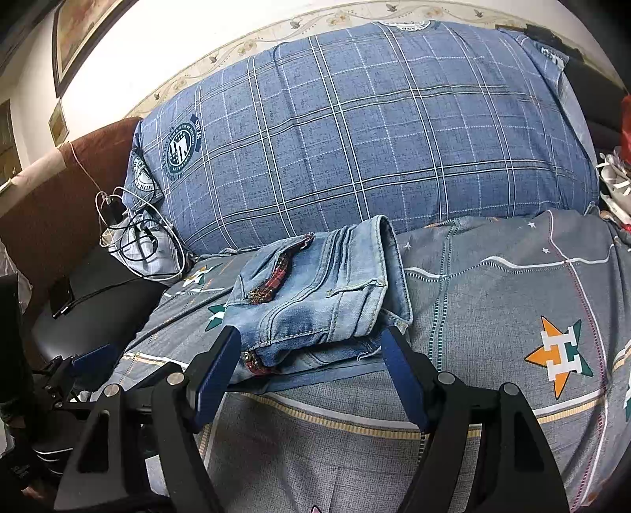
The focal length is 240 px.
- does the spot at pixel <236, 442> sit closer to the lens than the spot at pixel <494, 376> does
Yes or no?
- No.
- Tell me how far into the scene the spot at pixel <187, 234> sits, measured from the camera.
- About 0.557 meters.
- How far would I have to move to get from the spot at pixel <494, 376> to the spot at pixel <264, 209> in a straight line?
- About 0.468 meters.
- From where the camera stands, is the spot at pixel <275, 144> or the spot at pixel <158, 237> closer?
- The spot at pixel <275, 144>.
